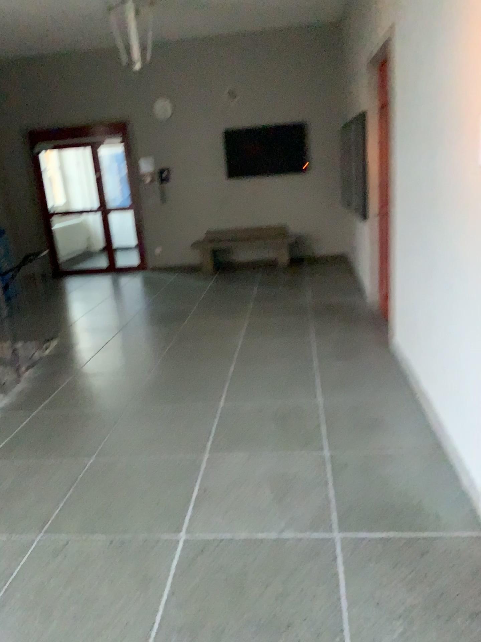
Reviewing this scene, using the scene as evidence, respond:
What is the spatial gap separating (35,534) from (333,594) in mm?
1389

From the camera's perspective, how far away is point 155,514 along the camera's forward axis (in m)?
2.53

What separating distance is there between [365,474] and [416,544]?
0.52 meters

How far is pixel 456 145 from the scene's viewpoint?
2.60m

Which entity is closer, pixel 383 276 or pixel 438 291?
pixel 438 291

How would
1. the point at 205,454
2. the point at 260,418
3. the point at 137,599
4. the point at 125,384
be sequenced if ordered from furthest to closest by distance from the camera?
the point at 125,384, the point at 260,418, the point at 205,454, the point at 137,599

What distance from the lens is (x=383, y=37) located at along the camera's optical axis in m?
4.49

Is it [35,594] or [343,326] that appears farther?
[343,326]

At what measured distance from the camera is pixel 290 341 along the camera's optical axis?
4.68m

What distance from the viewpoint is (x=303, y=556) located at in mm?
2170

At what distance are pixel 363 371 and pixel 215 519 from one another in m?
1.87

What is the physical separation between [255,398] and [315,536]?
4.61 ft

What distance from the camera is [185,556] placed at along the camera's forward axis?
2.23m

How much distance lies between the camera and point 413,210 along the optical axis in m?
3.71

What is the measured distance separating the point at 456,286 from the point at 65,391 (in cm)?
285

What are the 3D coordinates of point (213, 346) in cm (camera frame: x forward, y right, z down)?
(472, -24, 29)

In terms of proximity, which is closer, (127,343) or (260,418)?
(260,418)

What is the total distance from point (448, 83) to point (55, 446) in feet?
9.81

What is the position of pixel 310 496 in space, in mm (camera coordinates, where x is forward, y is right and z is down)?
(2545, 341, 874)

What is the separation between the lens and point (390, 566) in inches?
81.5

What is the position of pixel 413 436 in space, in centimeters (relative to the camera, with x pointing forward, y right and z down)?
(298, 98, 69)

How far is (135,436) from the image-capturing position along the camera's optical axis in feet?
10.7

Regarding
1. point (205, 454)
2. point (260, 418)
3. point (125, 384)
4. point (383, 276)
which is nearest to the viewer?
point (205, 454)
